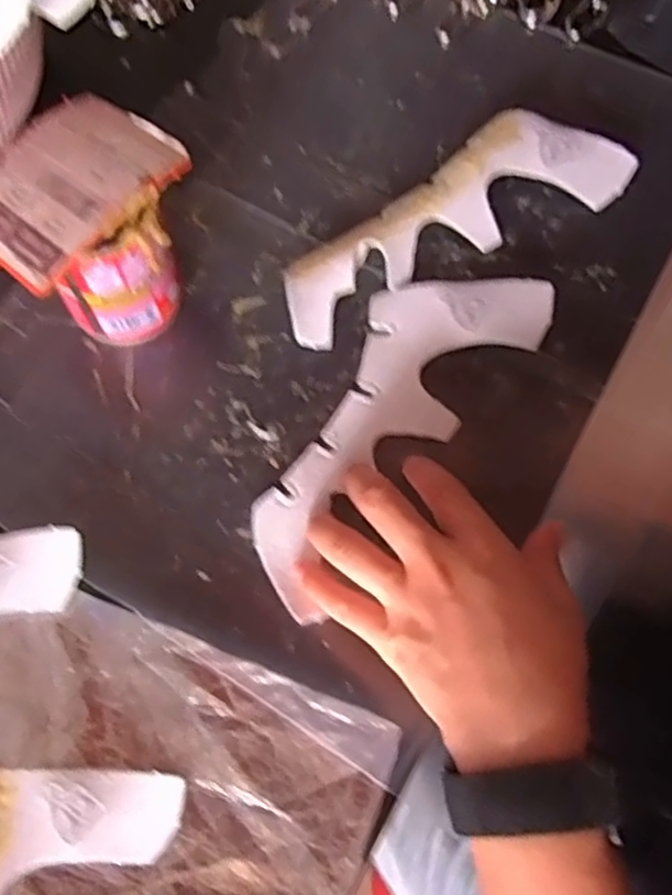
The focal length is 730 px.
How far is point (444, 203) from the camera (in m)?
0.39
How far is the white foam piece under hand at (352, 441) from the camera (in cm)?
37.2
